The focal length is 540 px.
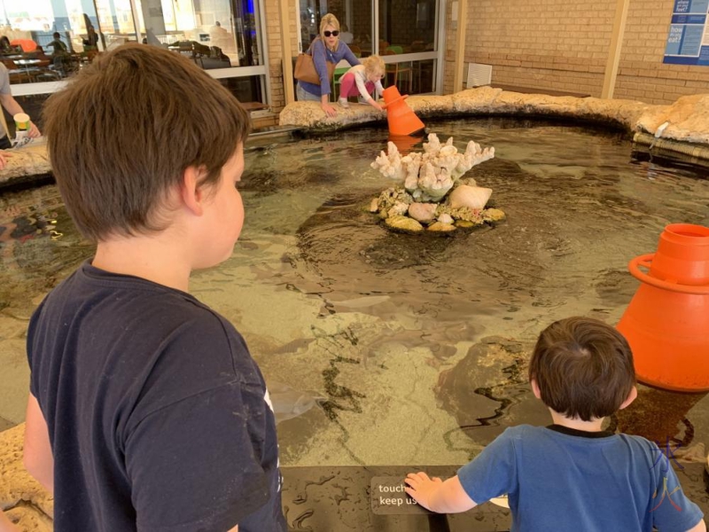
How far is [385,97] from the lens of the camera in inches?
262

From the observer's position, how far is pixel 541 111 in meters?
7.82

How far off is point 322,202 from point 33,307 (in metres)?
2.40

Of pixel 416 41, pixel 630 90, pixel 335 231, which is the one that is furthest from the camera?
pixel 416 41

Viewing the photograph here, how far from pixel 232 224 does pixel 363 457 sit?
53.6 inches

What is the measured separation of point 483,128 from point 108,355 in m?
7.37

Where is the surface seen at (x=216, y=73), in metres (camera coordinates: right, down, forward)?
(-2.08, -2.91, 8.23)

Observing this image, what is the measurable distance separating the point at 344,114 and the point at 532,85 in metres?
5.23

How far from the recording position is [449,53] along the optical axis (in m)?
11.2

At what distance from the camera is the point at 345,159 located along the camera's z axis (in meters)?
6.09

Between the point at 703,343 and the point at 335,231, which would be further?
the point at 335,231

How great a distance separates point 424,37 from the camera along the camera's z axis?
10953mm

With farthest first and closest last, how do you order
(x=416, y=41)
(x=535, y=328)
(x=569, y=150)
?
(x=416, y=41)
(x=569, y=150)
(x=535, y=328)

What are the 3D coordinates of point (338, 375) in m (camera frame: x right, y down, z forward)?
(-0.07, 0.49, 2.45)

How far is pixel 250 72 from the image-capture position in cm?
855

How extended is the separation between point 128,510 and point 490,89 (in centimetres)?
822

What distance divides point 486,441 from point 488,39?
35.6ft

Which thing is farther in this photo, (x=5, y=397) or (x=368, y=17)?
(x=368, y=17)

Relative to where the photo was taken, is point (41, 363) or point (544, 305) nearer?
point (41, 363)

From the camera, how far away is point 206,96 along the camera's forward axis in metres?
0.73

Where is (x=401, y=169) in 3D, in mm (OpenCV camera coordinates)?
(382, -776, 4395)

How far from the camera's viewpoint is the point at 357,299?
313cm

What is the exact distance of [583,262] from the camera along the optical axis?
3.49 m
